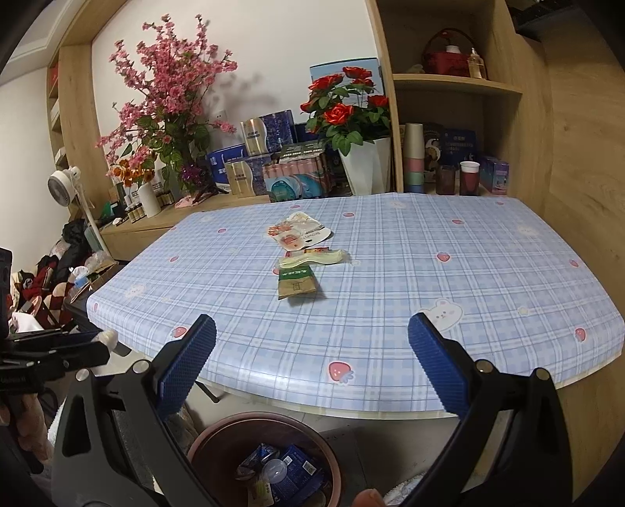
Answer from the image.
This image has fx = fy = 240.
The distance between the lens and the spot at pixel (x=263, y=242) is 21 inches.
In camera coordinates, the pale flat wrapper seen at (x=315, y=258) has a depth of 17 inches.
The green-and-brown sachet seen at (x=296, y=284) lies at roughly 14 inches from the camera.
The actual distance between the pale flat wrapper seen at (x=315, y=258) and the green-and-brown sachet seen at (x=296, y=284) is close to 3 inches.
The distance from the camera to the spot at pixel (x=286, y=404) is 9 inches.
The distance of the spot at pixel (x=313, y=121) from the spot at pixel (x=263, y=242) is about 15 inches.
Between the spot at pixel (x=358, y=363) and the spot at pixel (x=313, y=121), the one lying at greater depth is the spot at pixel (x=313, y=121).
